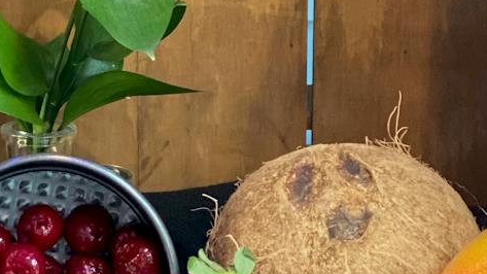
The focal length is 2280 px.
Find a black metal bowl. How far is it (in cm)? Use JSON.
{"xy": [6, 209], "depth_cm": 99.9}
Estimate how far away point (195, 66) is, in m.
1.244
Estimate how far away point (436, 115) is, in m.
1.251
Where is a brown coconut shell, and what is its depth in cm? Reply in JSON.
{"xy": [345, 242], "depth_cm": 97.7}
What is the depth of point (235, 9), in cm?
123.8
